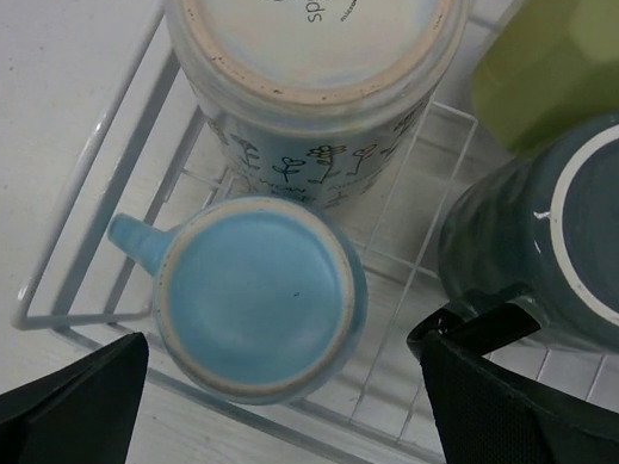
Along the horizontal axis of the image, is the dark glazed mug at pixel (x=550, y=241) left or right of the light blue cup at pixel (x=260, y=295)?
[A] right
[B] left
A
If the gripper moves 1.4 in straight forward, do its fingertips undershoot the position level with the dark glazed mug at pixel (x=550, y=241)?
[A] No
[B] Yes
A
